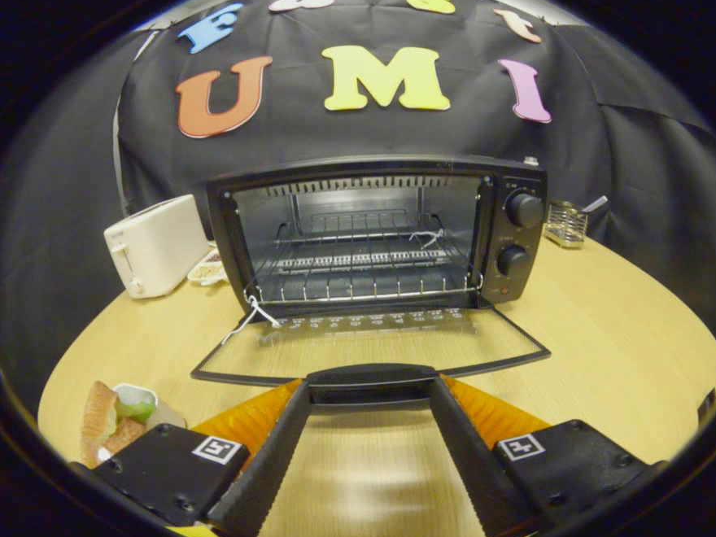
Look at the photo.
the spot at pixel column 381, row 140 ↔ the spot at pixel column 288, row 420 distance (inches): 26.5
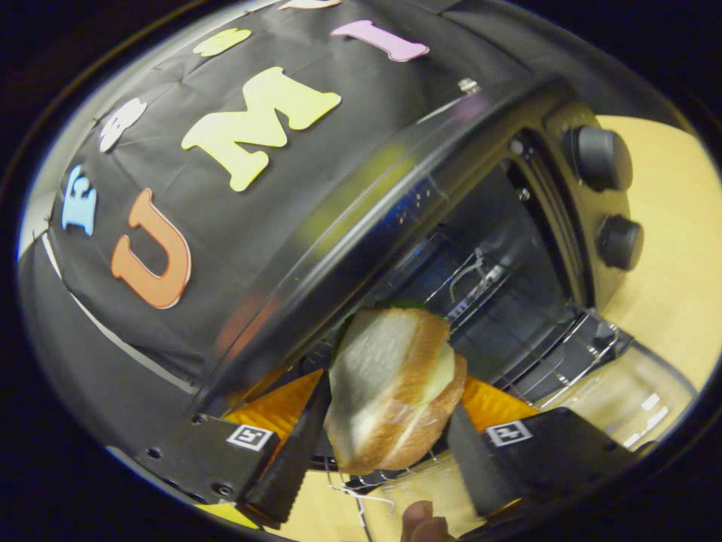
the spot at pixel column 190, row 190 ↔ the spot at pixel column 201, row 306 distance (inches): 12.8
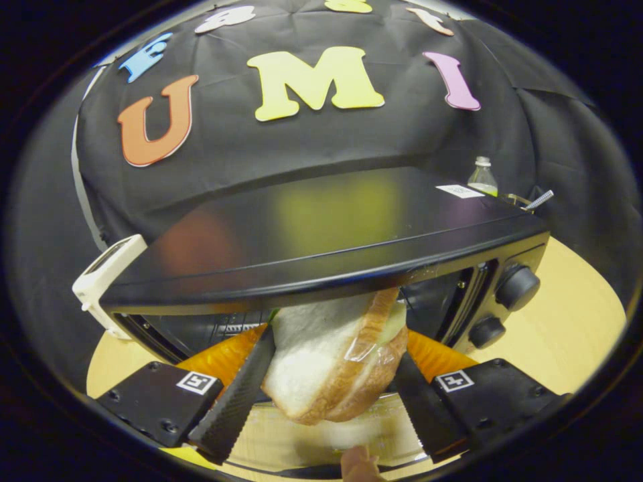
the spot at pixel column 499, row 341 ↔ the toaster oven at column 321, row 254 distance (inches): 10.7
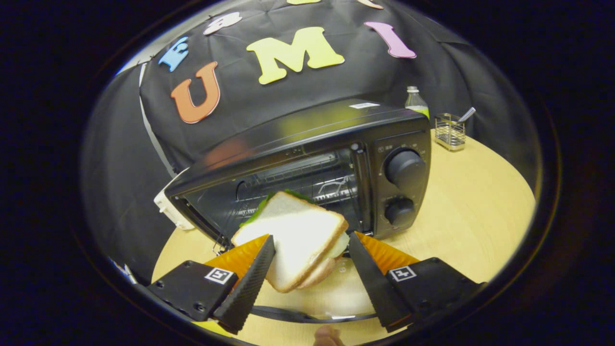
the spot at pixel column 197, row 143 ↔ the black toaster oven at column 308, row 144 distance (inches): 27.6
